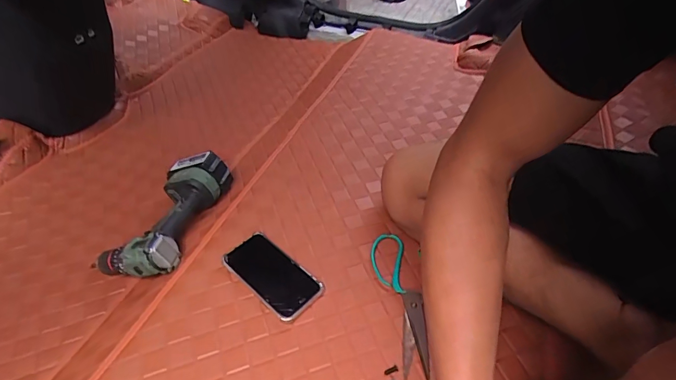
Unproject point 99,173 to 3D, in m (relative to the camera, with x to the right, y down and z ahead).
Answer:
(-0.503, -0.034, 0.836)

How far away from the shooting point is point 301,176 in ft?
2.433

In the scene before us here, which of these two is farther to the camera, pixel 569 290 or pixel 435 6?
pixel 435 6

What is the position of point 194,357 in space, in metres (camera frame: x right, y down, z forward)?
(-0.183, 0.213, 0.505)

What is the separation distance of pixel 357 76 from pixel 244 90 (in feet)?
0.991

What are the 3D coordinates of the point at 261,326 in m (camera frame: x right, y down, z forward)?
(-0.103, 0.184, 0.539)

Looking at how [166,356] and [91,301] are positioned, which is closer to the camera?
[166,356]

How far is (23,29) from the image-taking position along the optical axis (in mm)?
715

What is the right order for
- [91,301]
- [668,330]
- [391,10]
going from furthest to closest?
[391,10], [91,301], [668,330]

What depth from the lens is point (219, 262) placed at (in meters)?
0.603

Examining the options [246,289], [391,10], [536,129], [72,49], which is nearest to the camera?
[536,129]

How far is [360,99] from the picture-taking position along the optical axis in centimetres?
90.7

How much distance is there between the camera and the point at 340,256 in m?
0.619

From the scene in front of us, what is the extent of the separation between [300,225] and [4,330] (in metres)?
0.484

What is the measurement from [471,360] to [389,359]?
0.632 ft

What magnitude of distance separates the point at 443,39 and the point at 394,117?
1.271ft

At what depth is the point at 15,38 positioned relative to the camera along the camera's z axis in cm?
73.5

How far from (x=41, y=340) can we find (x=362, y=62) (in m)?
0.857

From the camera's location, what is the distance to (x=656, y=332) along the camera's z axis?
41.1 cm

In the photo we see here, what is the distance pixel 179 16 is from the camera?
113.0cm

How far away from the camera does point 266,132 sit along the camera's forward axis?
2.904 feet

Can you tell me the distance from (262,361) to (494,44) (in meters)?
0.880

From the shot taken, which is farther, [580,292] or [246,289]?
[246,289]
